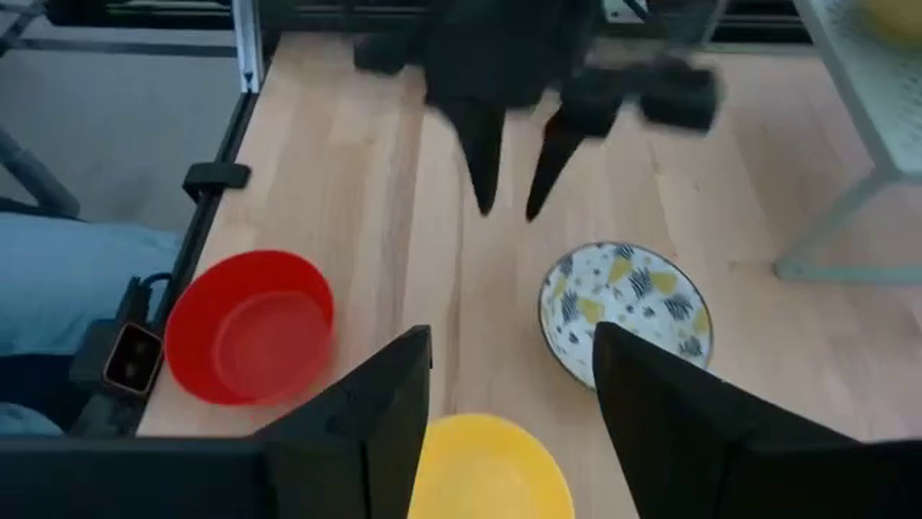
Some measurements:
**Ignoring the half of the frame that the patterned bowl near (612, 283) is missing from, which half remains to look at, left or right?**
right

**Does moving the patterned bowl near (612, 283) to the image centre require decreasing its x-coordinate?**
yes

